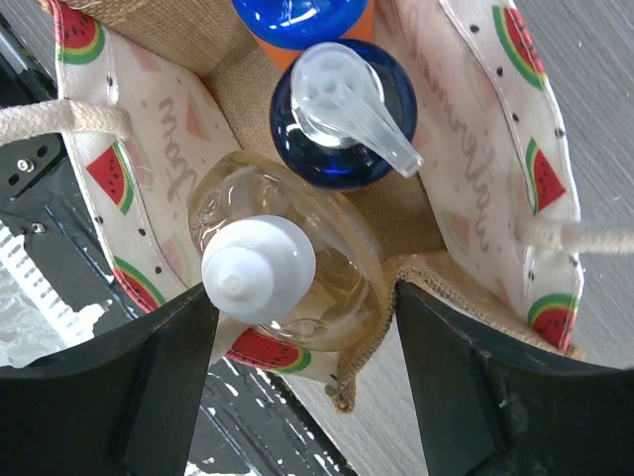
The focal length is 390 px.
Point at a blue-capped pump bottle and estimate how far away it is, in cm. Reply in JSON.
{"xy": [335, 91], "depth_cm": 10.3}
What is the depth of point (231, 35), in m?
0.229
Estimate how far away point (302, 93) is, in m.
0.105
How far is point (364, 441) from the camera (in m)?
0.307
